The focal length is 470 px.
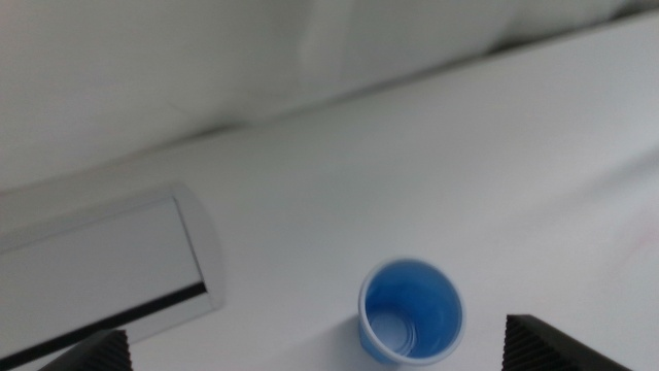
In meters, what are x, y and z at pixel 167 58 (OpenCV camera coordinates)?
(-0.120, -0.095, 0.349)

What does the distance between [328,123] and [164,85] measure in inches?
6.46

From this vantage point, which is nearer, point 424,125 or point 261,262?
point 261,262

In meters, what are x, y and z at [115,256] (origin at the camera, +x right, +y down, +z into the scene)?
(-0.182, 0.060, 0.401)

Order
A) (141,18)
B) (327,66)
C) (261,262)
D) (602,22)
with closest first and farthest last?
(141,18) < (261,262) < (327,66) < (602,22)

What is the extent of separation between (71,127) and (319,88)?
0.758ft

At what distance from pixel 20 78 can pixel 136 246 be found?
162 millimetres

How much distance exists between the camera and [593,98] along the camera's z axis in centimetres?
51.2

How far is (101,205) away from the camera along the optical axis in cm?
43.0

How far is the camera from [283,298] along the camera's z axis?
393 millimetres

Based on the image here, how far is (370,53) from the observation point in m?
0.474

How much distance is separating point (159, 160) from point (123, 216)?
6.1 cm

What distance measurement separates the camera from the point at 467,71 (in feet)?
1.672

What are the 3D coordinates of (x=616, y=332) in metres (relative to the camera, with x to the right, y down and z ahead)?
(0.240, 0.122, 0.391)

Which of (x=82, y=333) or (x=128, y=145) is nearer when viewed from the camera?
(x=82, y=333)

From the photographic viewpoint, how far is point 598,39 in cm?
55.4

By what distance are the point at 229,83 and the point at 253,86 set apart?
29 mm

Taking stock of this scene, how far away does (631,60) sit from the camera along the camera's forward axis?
21.46 inches

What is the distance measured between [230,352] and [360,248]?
0.452ft

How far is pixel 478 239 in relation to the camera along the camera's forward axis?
41.7cm

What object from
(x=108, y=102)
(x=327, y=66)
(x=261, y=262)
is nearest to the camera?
(x=108, y=102)

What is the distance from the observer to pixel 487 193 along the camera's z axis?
439 mm
